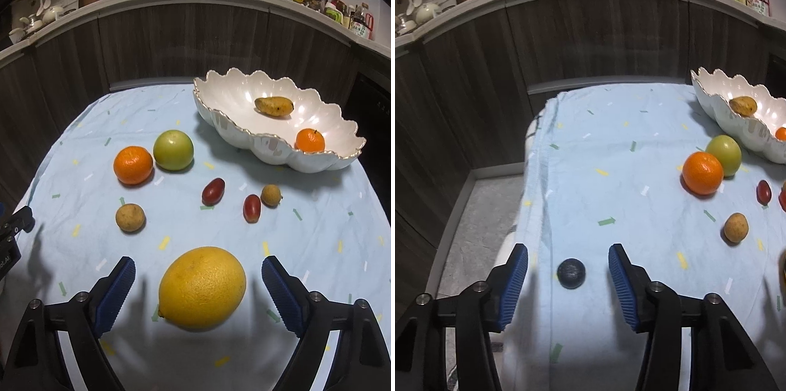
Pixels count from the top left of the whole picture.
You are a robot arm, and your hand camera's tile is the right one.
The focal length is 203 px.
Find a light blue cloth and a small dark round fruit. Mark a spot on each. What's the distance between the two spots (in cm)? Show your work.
Light blue cloth: at (636, 177), depth ≈ 19.8 cm
Small dark round fruit: at (571, 273), depth ≈ 13.4 cm
Difference across the image ≈ 10.0 cm
Depth difference = 19.8 − 13.4 = 6.4 cm
Total distance = √(difference across the image² + depth difference²) = √(10.0² + 6.4²) = 11.9 cm
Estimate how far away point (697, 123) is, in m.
0.260
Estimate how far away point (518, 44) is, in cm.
50.1
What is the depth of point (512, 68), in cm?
56.6
